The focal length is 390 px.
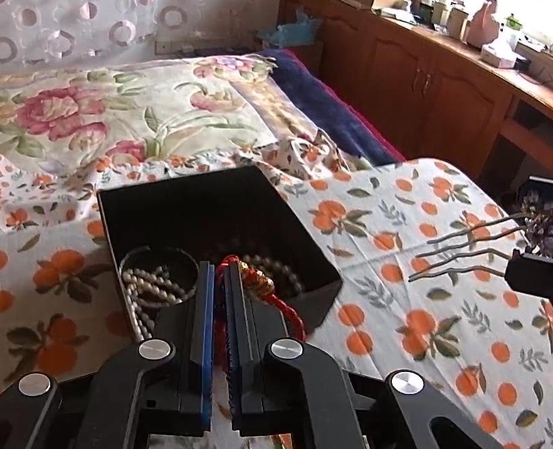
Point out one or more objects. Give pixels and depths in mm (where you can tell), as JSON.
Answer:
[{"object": "cloth", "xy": [439, 315], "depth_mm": 296}, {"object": "wooden cabinet", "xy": [427, 77], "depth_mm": 1395}, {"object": "black open box", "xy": [301, 234], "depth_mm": 263}, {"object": "red cord bracelet", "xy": [292, 319]}]

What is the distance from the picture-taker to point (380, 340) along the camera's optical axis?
0.271 metres

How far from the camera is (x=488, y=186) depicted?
1426 millimetres

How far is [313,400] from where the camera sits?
6.7 cm

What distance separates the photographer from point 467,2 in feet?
5.023

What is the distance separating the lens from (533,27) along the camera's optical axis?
1315 mm

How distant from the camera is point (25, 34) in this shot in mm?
1434

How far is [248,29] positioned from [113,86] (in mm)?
1207

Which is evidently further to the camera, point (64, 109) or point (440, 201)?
point (64, 109)

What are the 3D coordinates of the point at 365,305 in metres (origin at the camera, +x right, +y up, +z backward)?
(0.070, -0.064, -0.293)

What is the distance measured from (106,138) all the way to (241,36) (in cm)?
144.3

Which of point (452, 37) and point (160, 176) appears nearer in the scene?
point (160, 176)

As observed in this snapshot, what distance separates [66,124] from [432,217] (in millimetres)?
895

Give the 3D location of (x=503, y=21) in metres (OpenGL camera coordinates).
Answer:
(1.012, 0.806, -1.271)

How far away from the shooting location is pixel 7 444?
46 millimetres

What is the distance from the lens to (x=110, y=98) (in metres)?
0.997

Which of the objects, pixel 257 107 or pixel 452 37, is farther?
pixel 452 37

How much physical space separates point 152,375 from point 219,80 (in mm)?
1238
